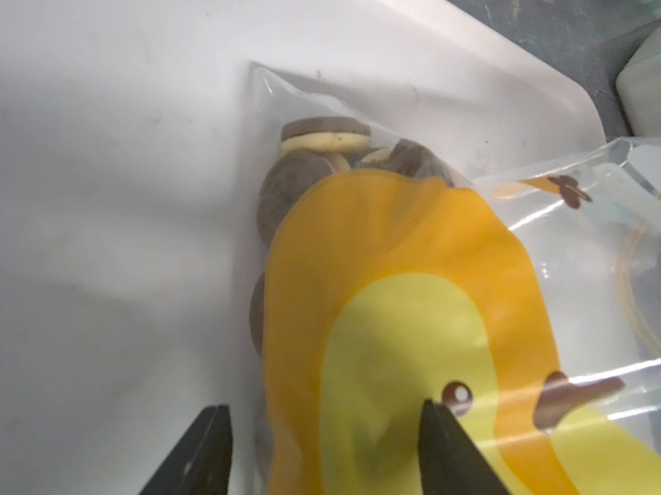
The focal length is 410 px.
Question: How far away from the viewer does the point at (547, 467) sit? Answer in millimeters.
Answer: ~97 mm

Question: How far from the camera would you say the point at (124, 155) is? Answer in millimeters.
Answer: ~111 mm

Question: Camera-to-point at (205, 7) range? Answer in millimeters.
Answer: ~129 mm

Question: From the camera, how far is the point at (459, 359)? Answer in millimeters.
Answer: ~93 mm

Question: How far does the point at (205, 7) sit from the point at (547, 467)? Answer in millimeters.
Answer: ~153 mm

